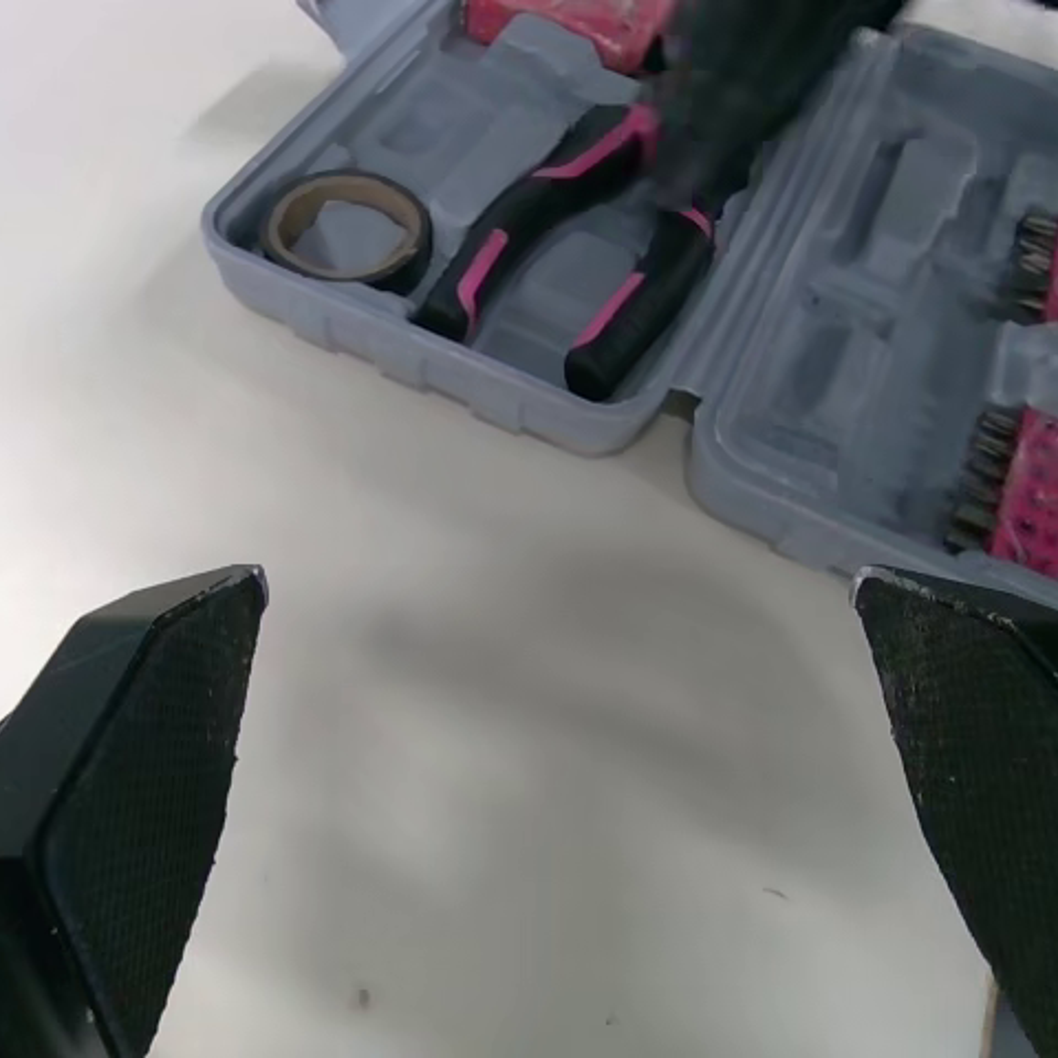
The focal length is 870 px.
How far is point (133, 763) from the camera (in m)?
0.07
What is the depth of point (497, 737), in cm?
17.3
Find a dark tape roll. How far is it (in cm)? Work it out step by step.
Position in the image: (311, 192)
Edges: (268, 212), (430, 241)
Apparent size = sqrt((430 - 268)**2 + (241 - 212)**2) = 165 px
Physical size ~ 4.2 cm
Distance from the camera = focal length * physical size / apparent size = 870 * 4.2 / 165 = 22.1 cm
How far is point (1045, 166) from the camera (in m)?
0.25
